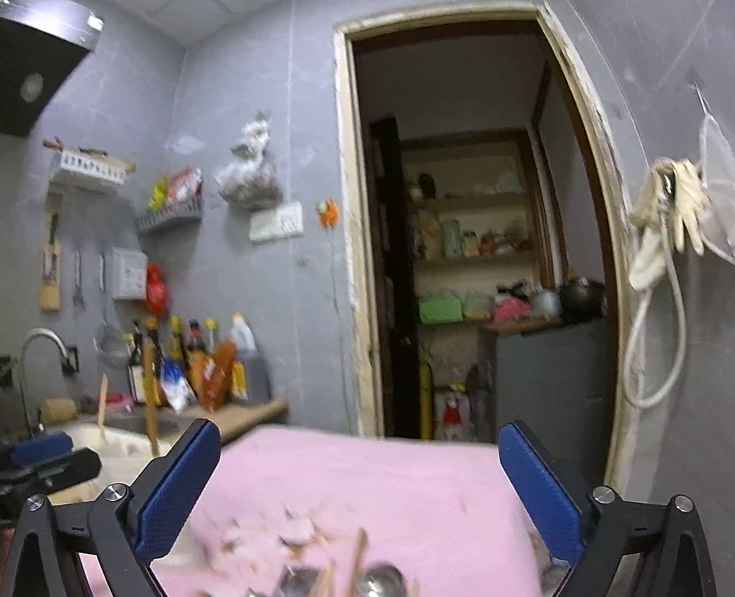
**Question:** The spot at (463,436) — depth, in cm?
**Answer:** Close to 162.3 cm.

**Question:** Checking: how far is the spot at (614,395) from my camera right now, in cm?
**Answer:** I'd estimate 70.6 cm.

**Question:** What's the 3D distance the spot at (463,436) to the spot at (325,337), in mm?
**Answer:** 1156 mm or so.

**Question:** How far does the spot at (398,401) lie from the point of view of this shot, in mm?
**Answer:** It's roughly 1561 mm from the lens.

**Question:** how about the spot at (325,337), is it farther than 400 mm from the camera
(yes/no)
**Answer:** yes

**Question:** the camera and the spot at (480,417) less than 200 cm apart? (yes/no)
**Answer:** yes

